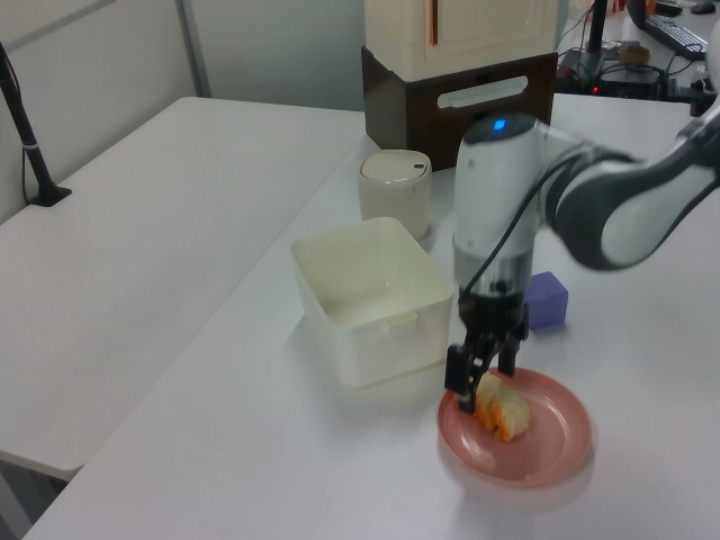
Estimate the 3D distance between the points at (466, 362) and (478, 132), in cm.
25.6
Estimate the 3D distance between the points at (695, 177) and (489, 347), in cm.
29.0
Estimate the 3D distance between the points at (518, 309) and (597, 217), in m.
0.177
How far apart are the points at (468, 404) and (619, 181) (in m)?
0.329
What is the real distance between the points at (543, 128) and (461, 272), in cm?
17.4
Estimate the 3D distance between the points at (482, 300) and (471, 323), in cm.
3.6
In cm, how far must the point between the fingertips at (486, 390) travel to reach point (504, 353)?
5.3
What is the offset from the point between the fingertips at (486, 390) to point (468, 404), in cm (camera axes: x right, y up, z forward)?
-3.0, -0.8, -4.4
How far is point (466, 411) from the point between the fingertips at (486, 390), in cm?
5.6
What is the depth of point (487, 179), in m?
0.677
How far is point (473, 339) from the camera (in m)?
0.789
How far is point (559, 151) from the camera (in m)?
0.699
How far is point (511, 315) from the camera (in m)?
0.767
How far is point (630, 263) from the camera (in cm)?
64.7
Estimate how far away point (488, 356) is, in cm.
79.7
